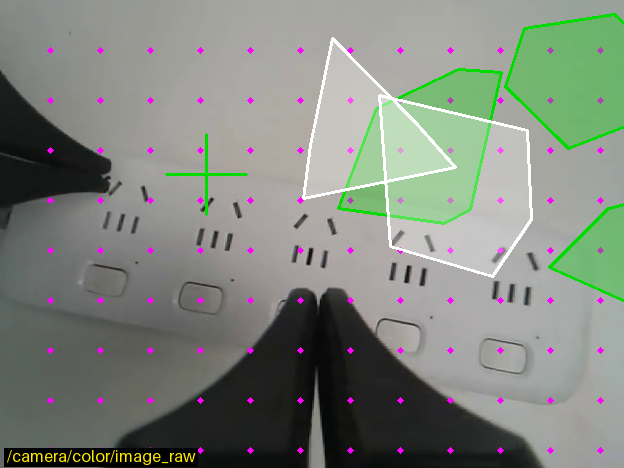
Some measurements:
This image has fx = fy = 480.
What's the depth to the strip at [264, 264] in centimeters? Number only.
21.1
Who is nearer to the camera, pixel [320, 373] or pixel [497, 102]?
pixel [320, 373]
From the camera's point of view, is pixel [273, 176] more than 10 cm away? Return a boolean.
true
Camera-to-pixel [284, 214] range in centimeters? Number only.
21.5
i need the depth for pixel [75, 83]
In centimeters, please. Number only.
24.4
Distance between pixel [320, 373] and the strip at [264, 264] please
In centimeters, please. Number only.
10.8
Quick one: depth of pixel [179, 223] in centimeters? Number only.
21.7
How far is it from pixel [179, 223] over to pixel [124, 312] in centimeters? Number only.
4.5
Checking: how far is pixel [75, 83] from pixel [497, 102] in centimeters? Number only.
20.9
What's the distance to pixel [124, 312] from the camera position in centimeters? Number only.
21.2
